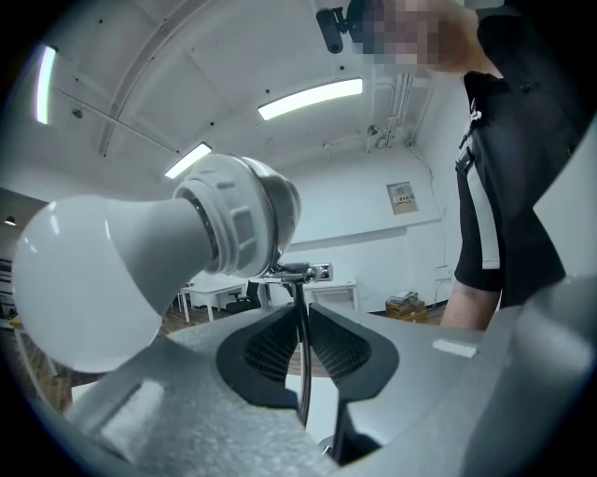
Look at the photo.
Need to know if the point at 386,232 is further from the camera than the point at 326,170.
No.
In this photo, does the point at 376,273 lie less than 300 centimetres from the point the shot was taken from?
Yes.
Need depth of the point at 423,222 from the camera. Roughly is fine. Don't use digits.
One hundred eighty-eight centimetres.
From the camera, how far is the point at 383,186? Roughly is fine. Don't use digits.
Two hundred twelve centimetres.
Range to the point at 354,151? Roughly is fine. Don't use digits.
Two hundred thirty-three centimetres.
